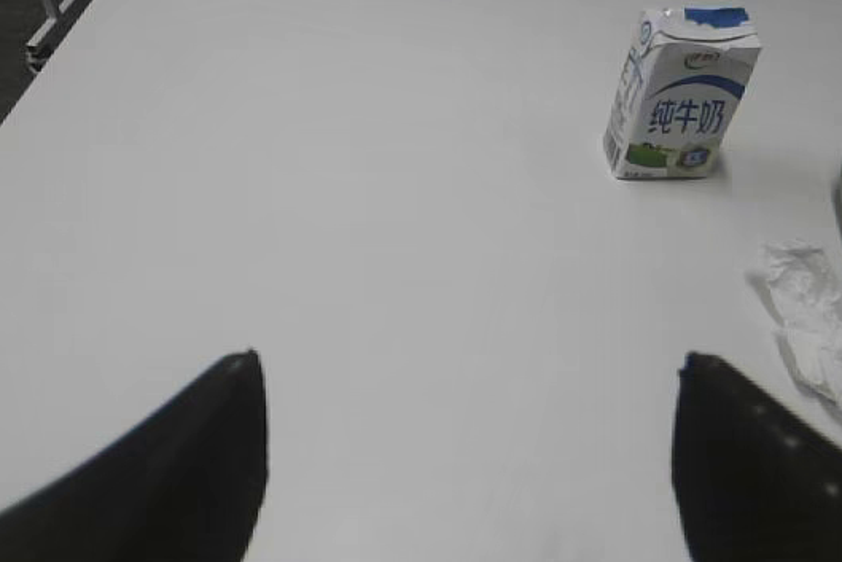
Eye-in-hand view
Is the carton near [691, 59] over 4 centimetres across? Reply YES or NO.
YES
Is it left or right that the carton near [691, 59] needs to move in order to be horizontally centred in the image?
left
